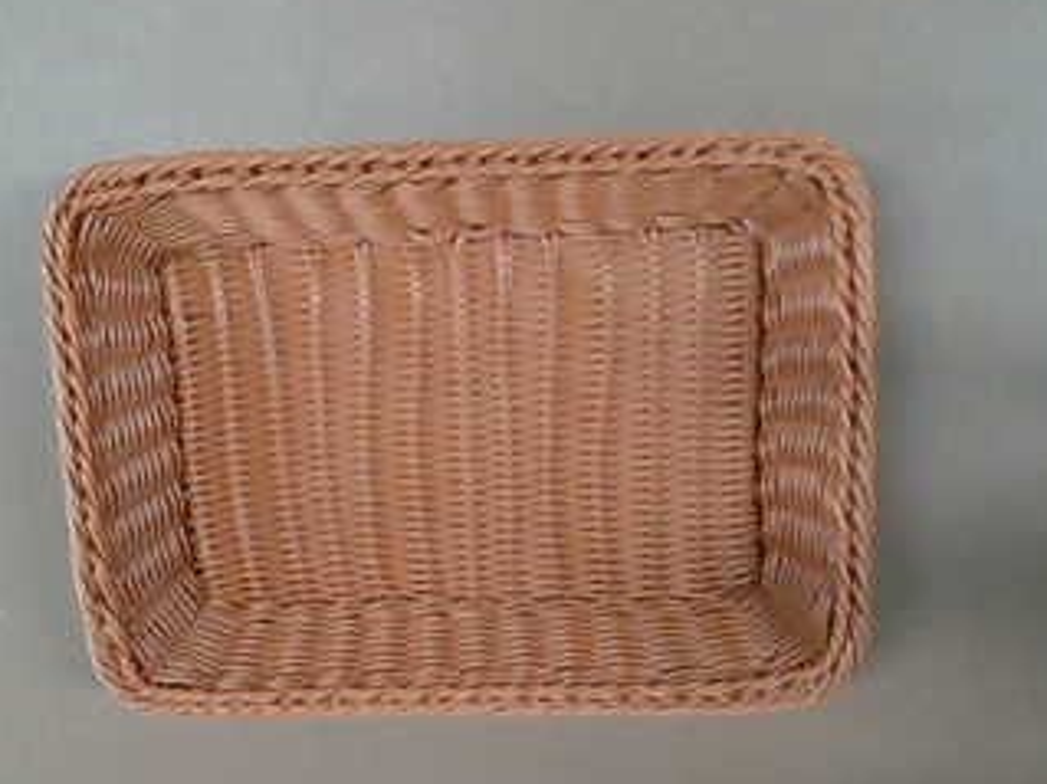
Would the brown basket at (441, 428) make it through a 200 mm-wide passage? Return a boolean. False
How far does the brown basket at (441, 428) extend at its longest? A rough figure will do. Maybe 343 mm.
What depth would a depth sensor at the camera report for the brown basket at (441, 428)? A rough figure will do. 598 mm or so.
